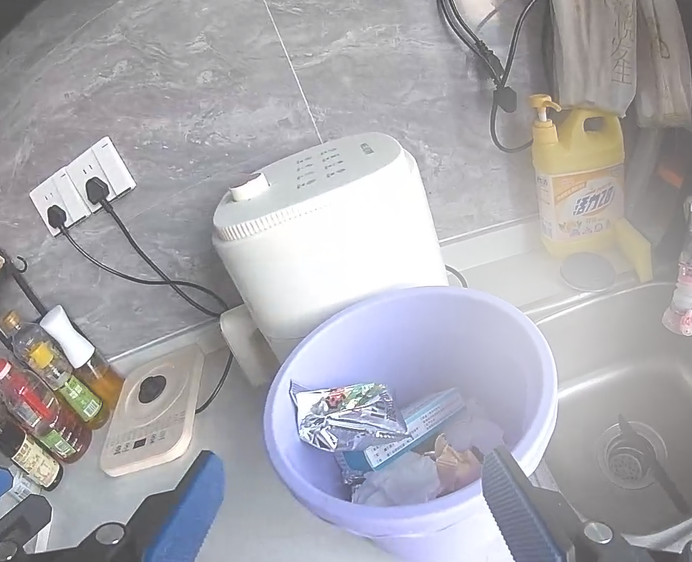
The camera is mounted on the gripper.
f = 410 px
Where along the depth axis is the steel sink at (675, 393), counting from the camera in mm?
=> 438
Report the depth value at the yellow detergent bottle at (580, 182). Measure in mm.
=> 459
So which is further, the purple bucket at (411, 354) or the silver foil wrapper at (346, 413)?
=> purple bucket
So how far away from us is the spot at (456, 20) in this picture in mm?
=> 418
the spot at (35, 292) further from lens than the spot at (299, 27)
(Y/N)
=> Y
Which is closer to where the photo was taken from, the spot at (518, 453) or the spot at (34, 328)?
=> spot at (518, 453)
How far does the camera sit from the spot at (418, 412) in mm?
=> 307
